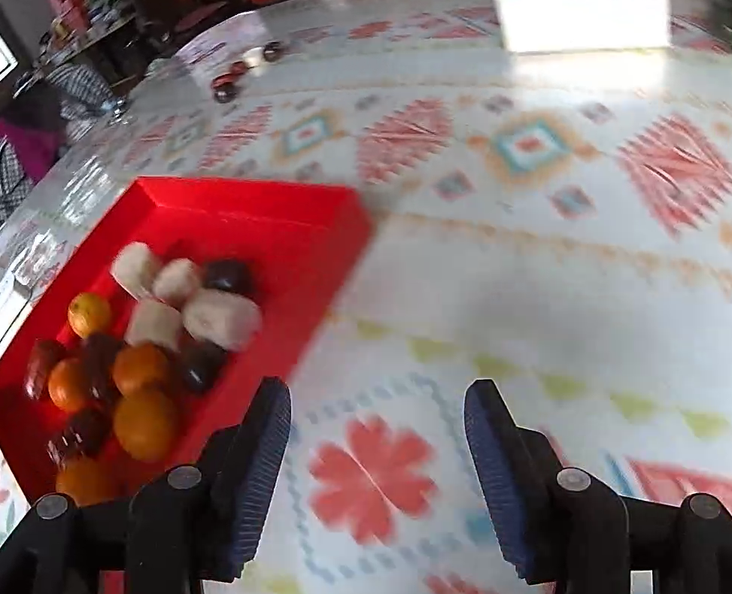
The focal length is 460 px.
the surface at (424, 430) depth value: 182 mm
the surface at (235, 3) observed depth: 2956 mm
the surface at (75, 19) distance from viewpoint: 2993 mm
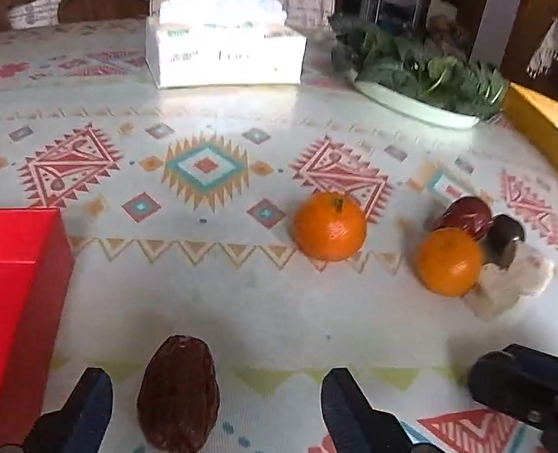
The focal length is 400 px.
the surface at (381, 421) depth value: 85 mm
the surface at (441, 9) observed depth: 3211 mm
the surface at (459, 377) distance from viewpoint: 168 mm
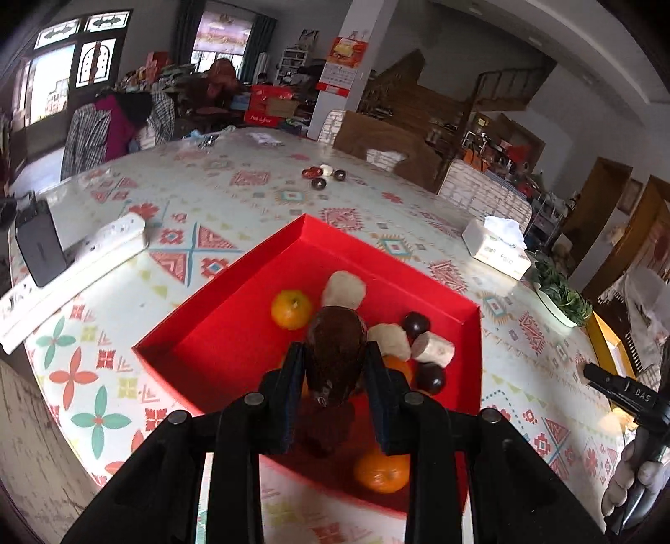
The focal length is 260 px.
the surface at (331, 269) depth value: 287 mm
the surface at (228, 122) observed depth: 2682 mm
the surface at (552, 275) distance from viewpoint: 436 mm
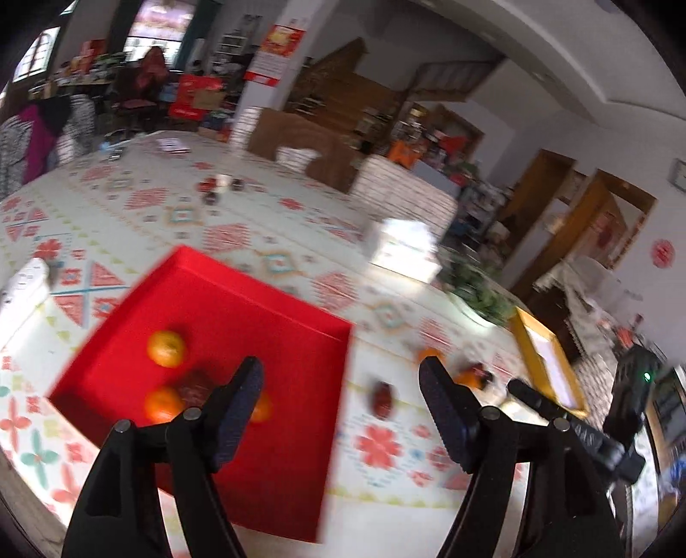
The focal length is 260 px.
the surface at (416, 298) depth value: 487 mm
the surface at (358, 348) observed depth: 332 mm
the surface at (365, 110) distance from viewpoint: 3236 mm
